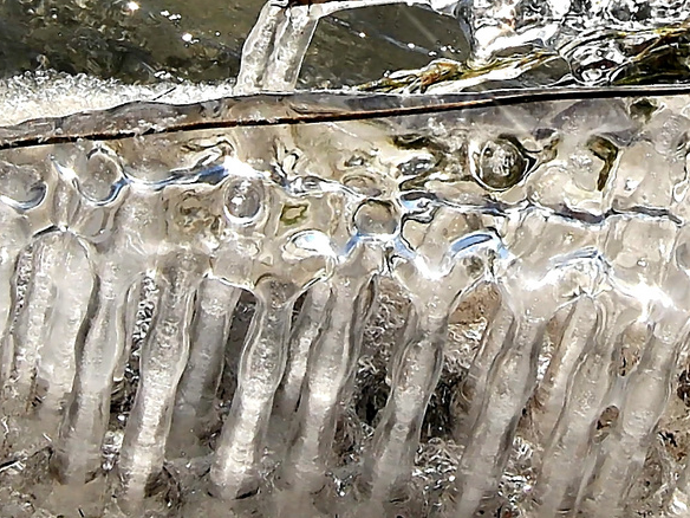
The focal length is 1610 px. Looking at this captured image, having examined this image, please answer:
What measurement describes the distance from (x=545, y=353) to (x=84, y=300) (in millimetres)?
614

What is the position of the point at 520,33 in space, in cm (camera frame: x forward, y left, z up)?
(259, -28, 37)

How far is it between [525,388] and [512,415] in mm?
42

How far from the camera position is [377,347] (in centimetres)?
228

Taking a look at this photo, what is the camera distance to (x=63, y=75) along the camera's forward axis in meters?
3.41

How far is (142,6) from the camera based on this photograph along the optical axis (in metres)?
3.66

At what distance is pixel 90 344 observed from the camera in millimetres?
2082

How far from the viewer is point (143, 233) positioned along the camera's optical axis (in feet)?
6.66

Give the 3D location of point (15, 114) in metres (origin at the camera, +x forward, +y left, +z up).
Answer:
(3.19, 0.66, 0.29)

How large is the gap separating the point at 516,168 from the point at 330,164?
0.25 meters

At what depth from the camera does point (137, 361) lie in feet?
7.27

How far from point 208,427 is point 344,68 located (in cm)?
165

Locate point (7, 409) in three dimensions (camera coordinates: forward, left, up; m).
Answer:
(2.16, 0.45, -0.20)

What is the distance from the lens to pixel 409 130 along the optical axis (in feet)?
6.95

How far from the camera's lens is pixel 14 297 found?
213cm

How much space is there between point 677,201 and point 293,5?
0.66m

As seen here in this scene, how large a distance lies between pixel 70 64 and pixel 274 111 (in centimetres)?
151

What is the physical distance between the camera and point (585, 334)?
210 cm
